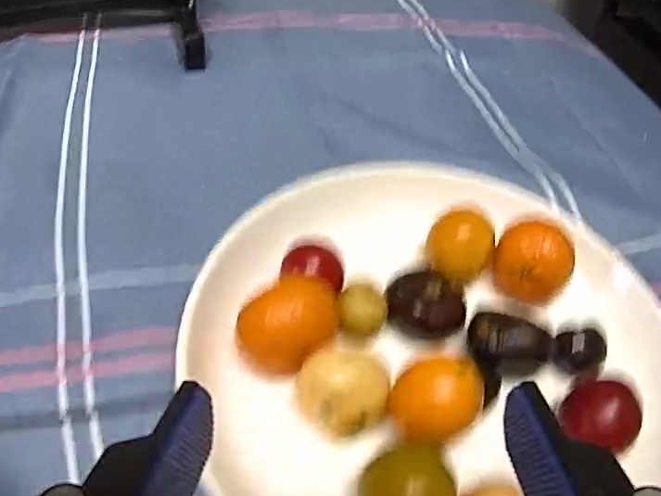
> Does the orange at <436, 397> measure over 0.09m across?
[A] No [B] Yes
[A] No
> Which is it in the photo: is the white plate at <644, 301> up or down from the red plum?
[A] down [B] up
[B] up
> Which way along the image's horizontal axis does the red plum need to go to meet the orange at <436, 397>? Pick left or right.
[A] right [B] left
[B] left
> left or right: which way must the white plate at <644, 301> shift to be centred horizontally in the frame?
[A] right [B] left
[B] left
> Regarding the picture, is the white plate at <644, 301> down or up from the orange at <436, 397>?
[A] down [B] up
[B] up
